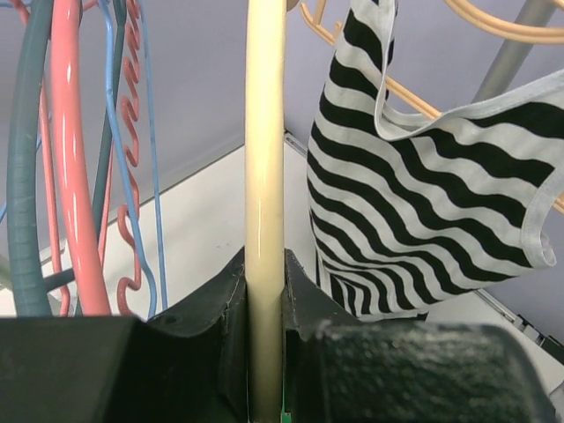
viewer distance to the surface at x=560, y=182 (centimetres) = 23.0
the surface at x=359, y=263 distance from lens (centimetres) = 44.3
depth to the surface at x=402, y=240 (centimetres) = 35.6
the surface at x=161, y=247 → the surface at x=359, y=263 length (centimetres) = 34.8
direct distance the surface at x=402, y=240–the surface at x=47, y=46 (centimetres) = 32.3
